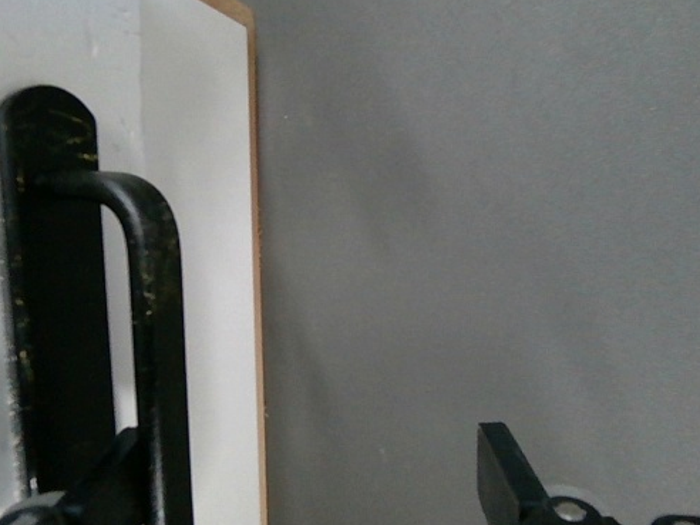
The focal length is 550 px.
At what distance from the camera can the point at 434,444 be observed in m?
0.28

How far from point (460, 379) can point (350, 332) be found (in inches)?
2.39

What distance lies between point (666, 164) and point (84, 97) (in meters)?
0.23

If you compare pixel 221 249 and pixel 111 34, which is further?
pixel 221 249

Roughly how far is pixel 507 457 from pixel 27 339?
11.8 centimetres

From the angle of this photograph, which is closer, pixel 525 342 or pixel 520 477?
pixel 520 477

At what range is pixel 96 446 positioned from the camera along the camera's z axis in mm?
147

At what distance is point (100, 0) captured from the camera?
5.86 inches

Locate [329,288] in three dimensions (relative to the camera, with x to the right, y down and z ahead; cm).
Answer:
(-1.1, 1.3, 29.1)

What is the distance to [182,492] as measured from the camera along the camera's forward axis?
12.6 cm

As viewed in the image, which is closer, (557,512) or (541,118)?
(557,512)

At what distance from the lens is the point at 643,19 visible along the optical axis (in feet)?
0.76

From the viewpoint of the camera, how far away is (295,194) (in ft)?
0.95

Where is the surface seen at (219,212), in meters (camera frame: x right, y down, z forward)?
(-0.061, -0.023, 0.257)

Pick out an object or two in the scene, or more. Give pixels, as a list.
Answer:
- black wire handle (150,376)

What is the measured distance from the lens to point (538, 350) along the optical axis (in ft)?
0.86

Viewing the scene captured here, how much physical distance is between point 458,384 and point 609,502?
0.09 metres

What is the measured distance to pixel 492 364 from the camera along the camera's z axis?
27.1 centimetres
